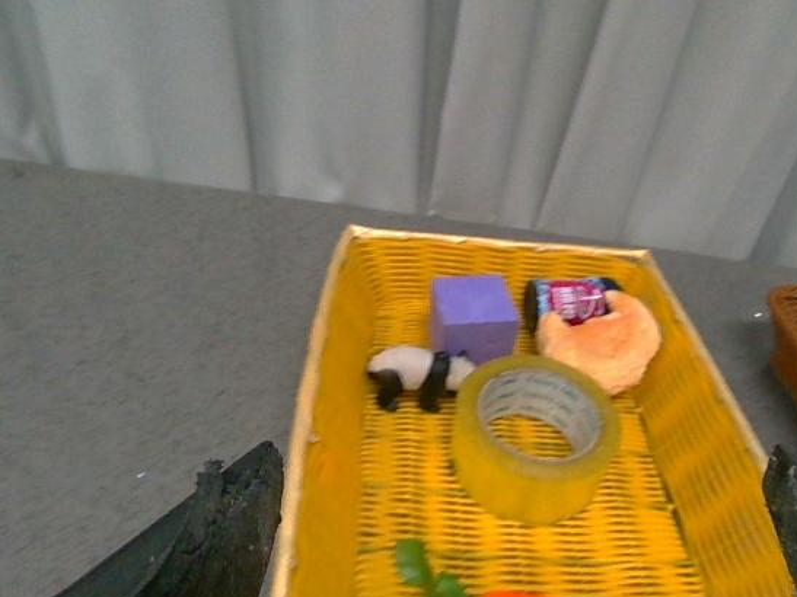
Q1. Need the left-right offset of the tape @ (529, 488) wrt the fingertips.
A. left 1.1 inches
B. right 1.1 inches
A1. B

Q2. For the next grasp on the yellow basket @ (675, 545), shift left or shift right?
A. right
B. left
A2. A

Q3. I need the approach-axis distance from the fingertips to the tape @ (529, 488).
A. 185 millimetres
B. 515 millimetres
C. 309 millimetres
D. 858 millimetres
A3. A

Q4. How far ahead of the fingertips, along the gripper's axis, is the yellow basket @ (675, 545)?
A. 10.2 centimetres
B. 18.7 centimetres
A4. B

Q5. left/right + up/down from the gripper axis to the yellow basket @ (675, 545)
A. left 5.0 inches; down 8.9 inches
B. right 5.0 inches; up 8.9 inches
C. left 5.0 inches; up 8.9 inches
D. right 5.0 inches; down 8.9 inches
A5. D

